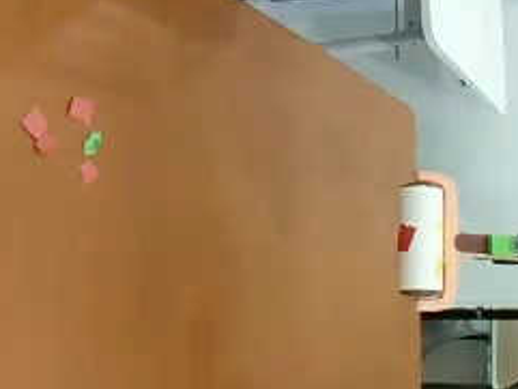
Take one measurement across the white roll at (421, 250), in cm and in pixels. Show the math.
True span ≈ 10.4 cm
Edge pixels: (421, 185), (421, 295)
Span in the image = 295 − 185 = 110 px
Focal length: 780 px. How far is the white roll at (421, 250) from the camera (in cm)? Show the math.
Distance from the camera = focal length × true span / span in the image = 780 × 10.4 / 110 = 73.7 cm
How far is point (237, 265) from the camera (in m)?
0.742
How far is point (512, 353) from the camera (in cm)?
221.8
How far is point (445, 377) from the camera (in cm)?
225.2
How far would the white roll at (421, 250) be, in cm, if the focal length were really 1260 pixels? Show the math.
Distance from the camera = focal length × true span / span in the image = 1260 × 10.4 / 110 = 119.1 cm
